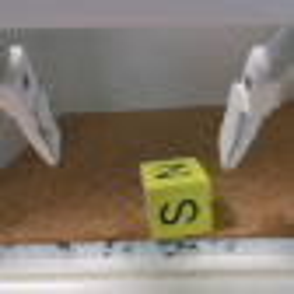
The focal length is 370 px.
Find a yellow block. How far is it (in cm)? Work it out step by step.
Position in the image: (176, 190)
Edge pixels: (148, 201), (207, 194)
Apparent span = √((207 − 148)² + (201 − 194)²) = 59 px
Real span ≈ 3.2 cm
Distance = focal length × real span / apparent span = 370 × 3.2 / 59 = 20.1 cm
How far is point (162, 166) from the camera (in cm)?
22.0
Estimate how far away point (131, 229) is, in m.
0.220
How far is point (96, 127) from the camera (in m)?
0.428
